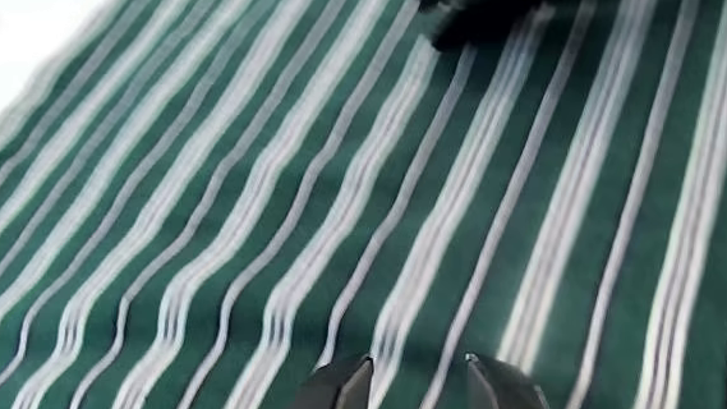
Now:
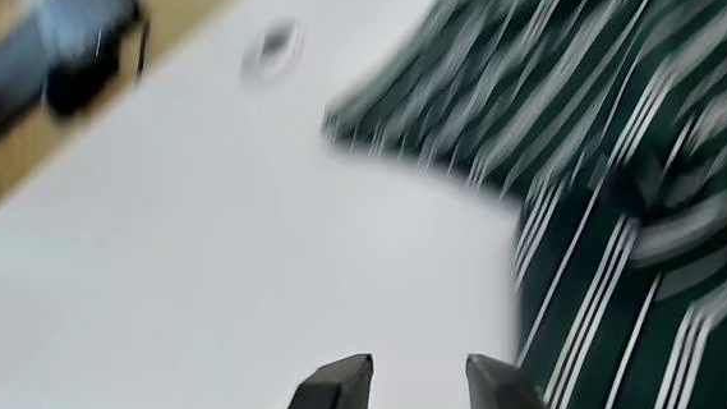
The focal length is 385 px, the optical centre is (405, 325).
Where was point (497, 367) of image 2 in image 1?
on the gripper
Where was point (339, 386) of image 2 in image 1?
on the gripper
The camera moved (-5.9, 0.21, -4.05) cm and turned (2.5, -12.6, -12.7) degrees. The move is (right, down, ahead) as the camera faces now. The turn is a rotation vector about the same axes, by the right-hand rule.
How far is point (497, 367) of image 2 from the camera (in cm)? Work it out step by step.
Match in image 1: it moves with the camera, so can't triangulate
Estimated depth: about 8.0 cm
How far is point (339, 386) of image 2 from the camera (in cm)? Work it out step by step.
Match in image 1: it moves with the camera, so can't triangulate
Estimated depth: about 7.2 cm
